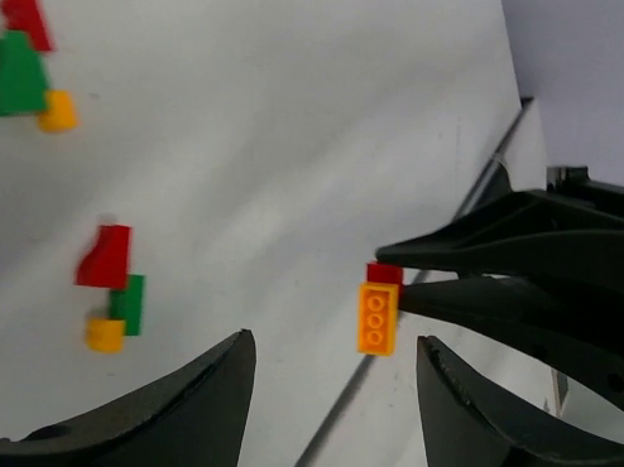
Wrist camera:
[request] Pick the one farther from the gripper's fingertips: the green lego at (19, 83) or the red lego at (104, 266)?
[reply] The green lego
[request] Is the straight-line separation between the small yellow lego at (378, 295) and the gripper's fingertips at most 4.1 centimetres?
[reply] No
